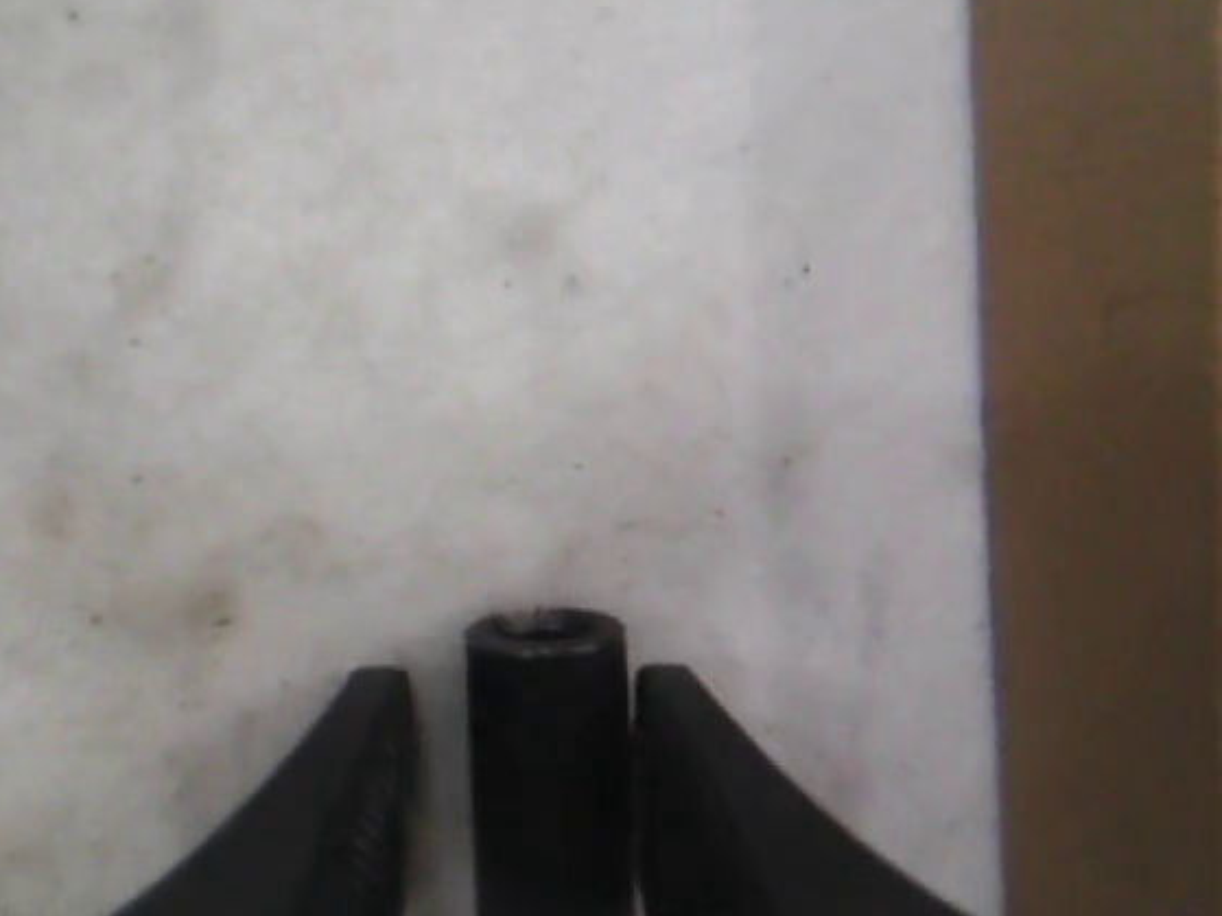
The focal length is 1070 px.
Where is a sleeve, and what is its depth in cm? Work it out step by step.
Position in the image: (549, 781)
Edge pixels: (470, 789), (632, 780)
Span in the image = sqrt((632 - 470)**2 + (789 - 780)**2) = 162 px
Physical span ~ 1.7 cm
Depth = focal length * physical span / span in the image = 1070 * 1.7 / 162 = 11.2 cm
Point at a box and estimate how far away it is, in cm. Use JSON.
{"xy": [1102, 409], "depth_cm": 11.1}
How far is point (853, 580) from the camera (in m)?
0.133
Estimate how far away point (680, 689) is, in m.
0.108
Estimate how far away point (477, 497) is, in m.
0.123
